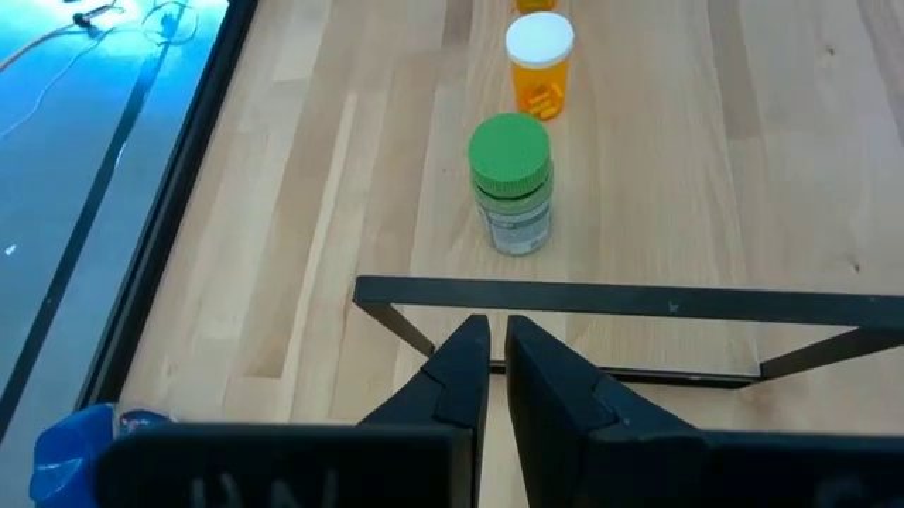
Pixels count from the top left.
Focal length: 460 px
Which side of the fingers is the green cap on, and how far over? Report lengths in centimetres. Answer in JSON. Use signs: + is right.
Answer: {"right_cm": 1.8}
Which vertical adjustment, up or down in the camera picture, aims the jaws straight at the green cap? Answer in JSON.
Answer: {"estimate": "up"}
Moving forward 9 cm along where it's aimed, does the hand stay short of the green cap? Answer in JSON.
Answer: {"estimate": true}
